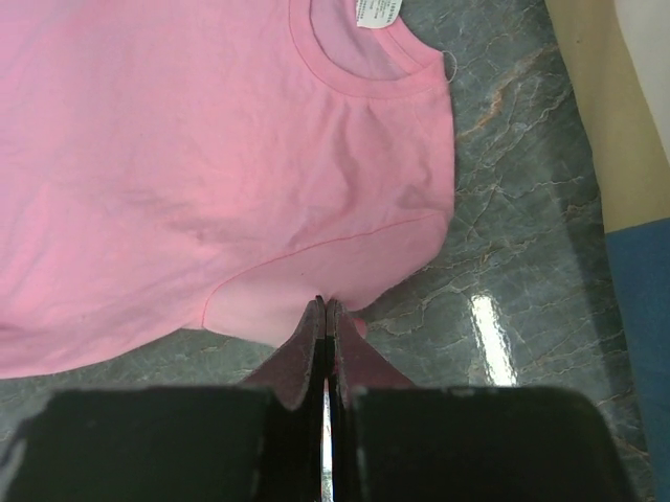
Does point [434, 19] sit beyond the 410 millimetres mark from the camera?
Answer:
No
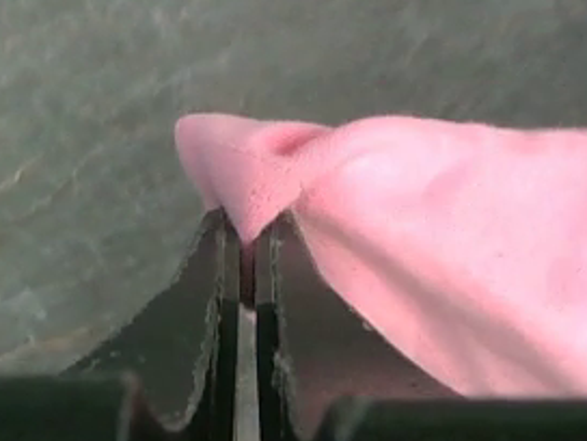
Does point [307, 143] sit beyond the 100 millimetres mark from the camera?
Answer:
Yes
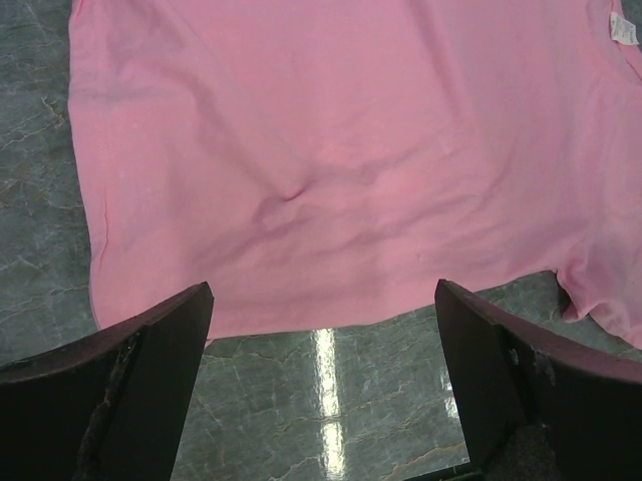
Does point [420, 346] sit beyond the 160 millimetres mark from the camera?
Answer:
Yes
